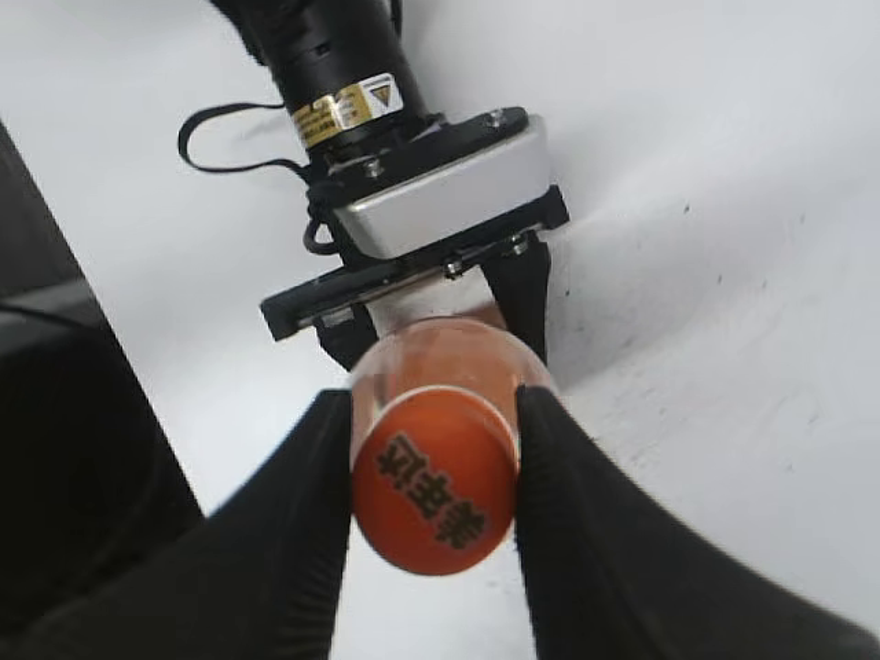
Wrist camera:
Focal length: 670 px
What's the straight-line gap from fingertip to the cap at (433, 498) (meters)?

The distance separating the cap at (433, 498) from the fingertips is 0.015 meters.

